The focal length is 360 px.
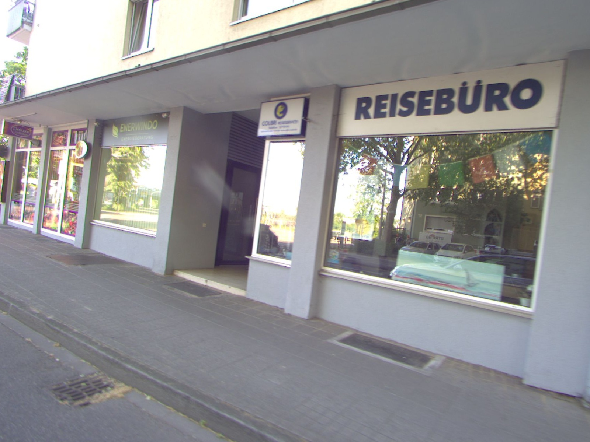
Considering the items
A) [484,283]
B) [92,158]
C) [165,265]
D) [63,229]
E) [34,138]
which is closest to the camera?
[484,283]

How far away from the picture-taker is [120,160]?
31.9ft

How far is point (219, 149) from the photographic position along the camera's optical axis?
780 cm

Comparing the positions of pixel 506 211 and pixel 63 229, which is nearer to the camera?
pixel 506 211

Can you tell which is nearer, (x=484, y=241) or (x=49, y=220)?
(x=484, y=241)

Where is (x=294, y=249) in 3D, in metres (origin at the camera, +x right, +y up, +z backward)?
(-0.01, -0.42, -5.55)

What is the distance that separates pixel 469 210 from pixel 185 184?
7.09 meters

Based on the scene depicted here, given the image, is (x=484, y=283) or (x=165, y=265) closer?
(x=484, y=283)

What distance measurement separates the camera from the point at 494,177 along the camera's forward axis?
13.2 ft

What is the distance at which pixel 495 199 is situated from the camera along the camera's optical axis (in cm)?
876

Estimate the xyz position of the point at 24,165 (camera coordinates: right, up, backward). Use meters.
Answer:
(-9.66, 1.92, -13.11)

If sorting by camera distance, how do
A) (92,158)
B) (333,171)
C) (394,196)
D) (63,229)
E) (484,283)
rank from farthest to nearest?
(63,229)
(92,158)
(394,196)
(333,171)
(484,283)

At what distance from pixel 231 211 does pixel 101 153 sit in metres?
3.72

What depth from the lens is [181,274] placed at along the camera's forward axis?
6970 mm

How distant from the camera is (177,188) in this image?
7.06 meters

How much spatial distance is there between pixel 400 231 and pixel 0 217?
1371cm

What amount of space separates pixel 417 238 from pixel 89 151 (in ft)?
28.5

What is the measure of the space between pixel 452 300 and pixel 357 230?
1.46m

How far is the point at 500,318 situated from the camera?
381 cm

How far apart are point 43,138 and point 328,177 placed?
33.8ft

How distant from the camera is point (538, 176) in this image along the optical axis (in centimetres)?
666

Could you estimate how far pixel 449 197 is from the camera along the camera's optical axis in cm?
977

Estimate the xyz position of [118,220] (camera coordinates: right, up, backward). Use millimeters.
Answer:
(-4612, -1, -9546)
